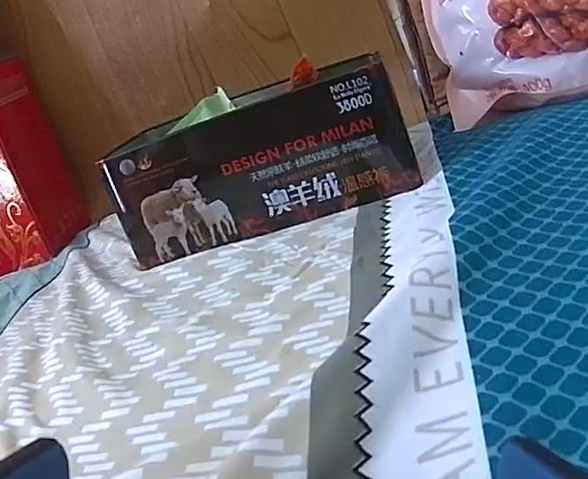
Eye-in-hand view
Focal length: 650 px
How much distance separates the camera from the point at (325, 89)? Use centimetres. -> I'd say 40.6 cm.
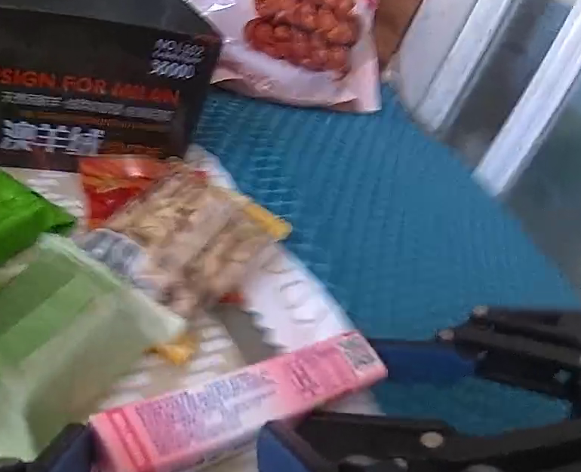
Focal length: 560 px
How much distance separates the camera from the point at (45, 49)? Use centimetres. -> I'd say 23.4 cm.
